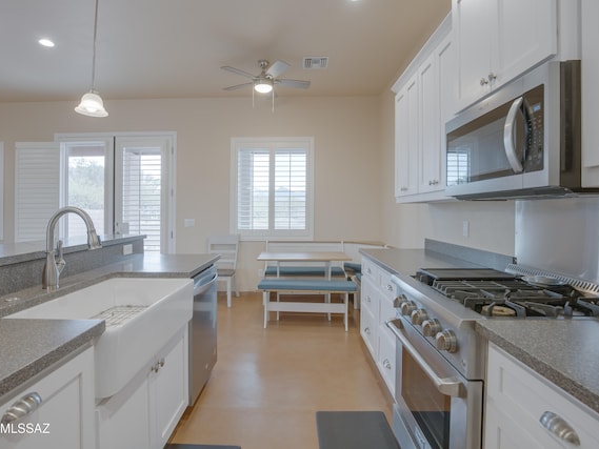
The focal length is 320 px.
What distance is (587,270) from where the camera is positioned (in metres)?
1.32

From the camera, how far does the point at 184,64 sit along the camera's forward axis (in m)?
3.85

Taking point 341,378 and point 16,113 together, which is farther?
point 16,113

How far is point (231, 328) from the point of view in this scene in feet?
11.4

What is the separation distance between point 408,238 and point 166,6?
3.27m

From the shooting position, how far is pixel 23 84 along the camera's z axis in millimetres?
4363

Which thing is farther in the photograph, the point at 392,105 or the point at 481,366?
the point at 392,105

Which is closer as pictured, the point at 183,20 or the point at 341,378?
the point at 341,378

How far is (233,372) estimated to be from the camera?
98.9 inches

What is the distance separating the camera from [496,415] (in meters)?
0.94

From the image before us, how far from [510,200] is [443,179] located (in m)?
0.37

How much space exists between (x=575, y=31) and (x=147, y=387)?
202 centimetres

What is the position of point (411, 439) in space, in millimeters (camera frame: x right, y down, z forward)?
(505, 973, 1470)

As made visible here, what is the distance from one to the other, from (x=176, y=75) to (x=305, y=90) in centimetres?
176

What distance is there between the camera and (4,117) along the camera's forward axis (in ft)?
16.5

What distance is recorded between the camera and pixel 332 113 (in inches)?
193

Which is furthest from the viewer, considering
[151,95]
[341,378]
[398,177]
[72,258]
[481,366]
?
[151,95]

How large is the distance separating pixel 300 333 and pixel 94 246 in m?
2.40

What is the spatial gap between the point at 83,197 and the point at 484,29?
18.2ft

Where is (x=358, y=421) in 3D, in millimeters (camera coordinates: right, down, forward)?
(355, 1187, 1952)

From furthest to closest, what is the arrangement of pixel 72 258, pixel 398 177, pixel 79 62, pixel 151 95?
pixel 151 95
pixel 79 62
pixel 398 177
pixel 72 258

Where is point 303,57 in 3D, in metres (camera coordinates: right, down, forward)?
(0.05, -1.91, 3.69)

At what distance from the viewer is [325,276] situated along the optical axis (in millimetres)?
3868
